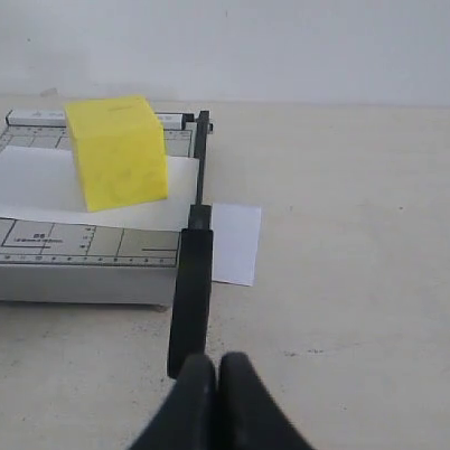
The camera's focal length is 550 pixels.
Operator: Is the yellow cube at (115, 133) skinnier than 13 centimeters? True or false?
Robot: true
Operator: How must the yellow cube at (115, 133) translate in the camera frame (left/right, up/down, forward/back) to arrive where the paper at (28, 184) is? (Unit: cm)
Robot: left: 7.9 centimeters, down: 2.8 centimeters, forward: 5.9 centimeters
